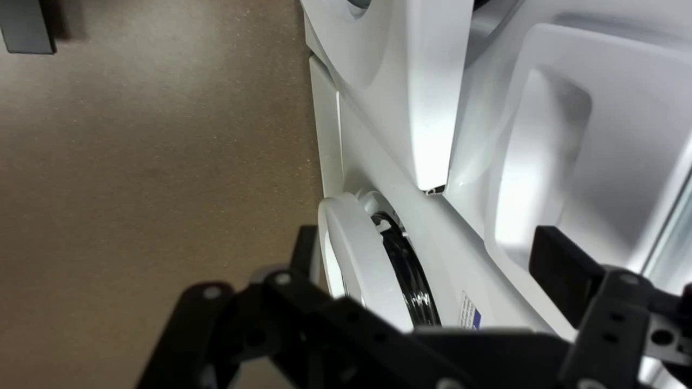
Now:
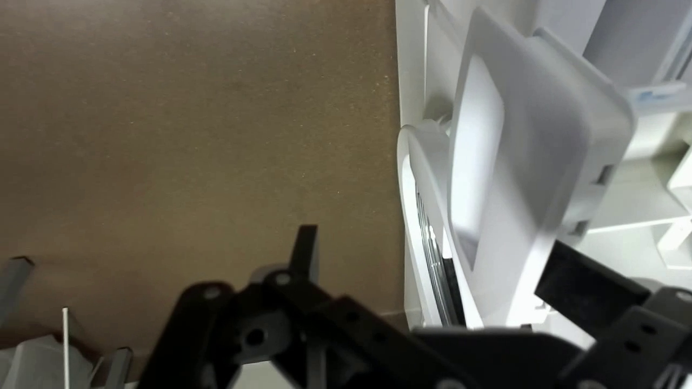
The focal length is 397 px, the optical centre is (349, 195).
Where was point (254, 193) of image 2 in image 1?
[171, 287]
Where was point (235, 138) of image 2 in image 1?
[150, 227]
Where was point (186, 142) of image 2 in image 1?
[92, 234]
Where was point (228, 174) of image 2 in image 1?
[140, 267]
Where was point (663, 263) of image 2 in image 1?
hidden
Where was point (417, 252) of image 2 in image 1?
hidden
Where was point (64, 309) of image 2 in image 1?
out of view
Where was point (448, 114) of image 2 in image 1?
[364, 187]
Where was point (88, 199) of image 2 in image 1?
out of view
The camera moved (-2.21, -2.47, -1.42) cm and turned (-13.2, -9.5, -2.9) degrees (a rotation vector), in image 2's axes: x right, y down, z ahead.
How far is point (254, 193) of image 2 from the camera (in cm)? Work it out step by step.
In image 1: (171, 287)
Lens distortion: small
Without the rotation = (171, 287) rotated by (13.2, 9.5, 2.9) degrees = (247, 185)
Parallax in y = 185 - 193 = -8 px, too small to triangulate
Depth by eye ≈ 123.8 cm
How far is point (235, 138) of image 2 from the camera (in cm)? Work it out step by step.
In image 1: (150, 227)
Lens distortion: small
Without the rotation = (150, 227) rotated by (13.2, 9.5, 2.9) degrees = (226, 128)
Parallax in y = 128 - 138 = -10 px
Pixels from centre = 128 - 195 = -67 px
Depth = (focal length × move down - pixels from centre × move ahead) / parallax = (397 × (-2.47) - (-67) × (-1.42)) / (-10) = (-980.59 - 95.14) / (-10) = -1075.73 / (-10) = 107.6 cm
